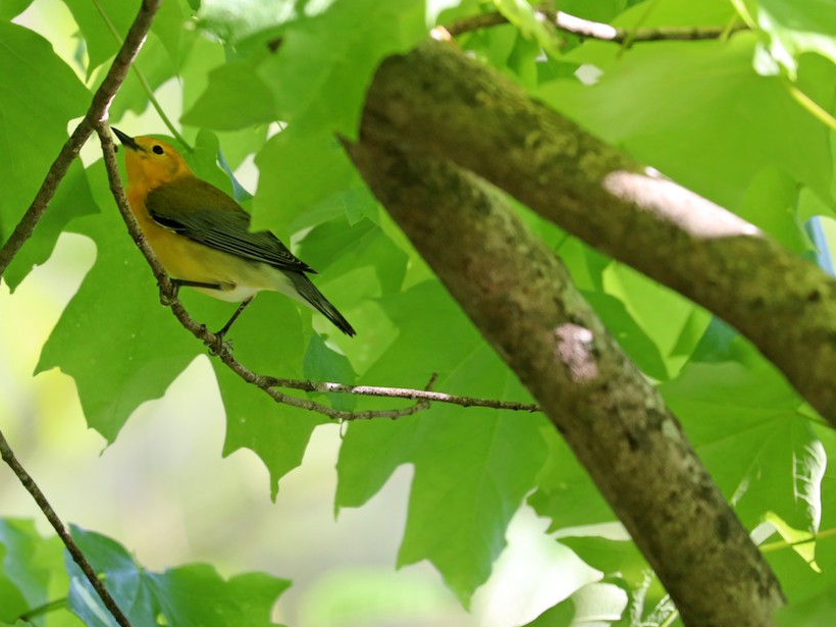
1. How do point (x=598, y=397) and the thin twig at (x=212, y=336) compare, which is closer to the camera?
point (x=598, y=397)
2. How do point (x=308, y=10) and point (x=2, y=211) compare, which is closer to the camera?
point (x=308, y=10)
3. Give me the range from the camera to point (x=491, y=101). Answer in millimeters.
438 millimetres
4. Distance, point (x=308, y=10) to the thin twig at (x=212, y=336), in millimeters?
237 millimetres
